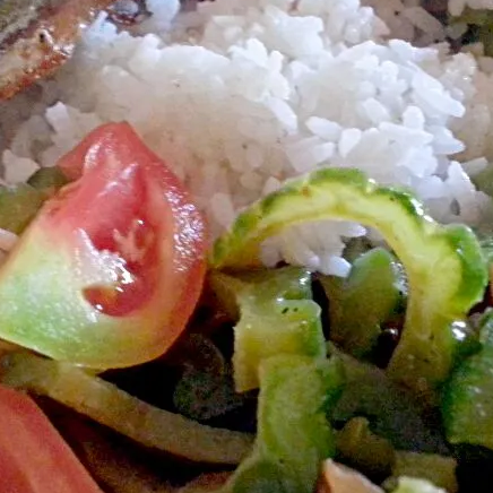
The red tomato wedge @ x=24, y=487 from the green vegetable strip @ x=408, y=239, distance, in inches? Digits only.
2.8
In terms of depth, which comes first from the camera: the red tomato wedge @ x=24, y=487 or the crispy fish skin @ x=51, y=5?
red tomato wedge
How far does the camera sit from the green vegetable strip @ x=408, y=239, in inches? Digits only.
9.2
